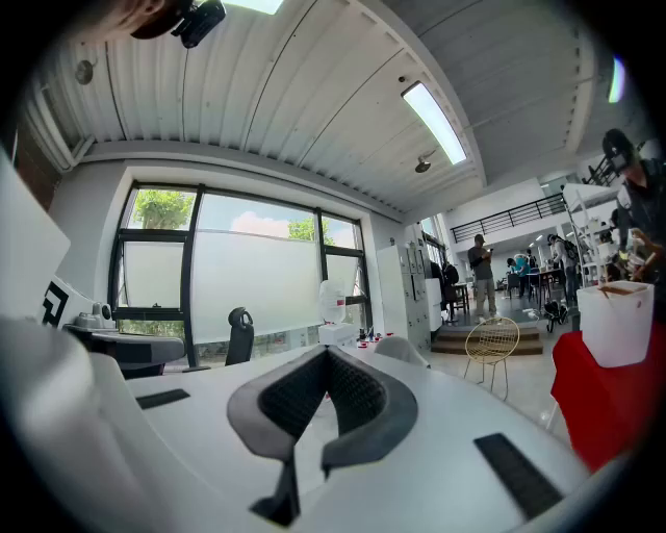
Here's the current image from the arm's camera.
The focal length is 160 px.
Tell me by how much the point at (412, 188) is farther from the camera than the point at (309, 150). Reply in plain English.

0.82 m farther.

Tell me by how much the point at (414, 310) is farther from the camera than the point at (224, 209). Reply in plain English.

0.58 m farther.

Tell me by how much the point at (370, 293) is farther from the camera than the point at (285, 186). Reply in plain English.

0.83 m farther.

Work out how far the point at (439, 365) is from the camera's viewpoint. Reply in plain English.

Its depth is about 1.75 m.

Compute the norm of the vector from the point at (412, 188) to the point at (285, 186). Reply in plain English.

About 2.14 m, straight-line.

